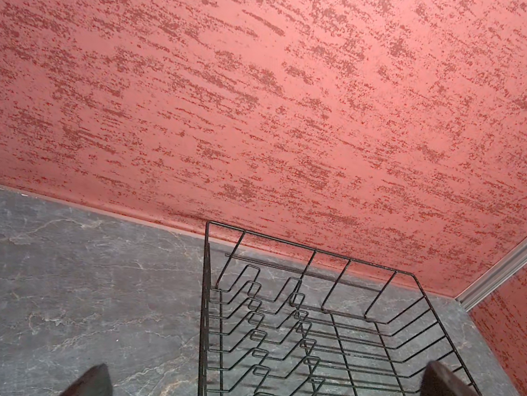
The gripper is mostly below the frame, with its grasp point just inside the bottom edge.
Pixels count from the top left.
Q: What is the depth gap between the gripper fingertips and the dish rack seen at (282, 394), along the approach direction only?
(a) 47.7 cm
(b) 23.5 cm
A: b
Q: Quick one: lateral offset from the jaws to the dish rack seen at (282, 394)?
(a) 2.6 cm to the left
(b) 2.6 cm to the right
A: b
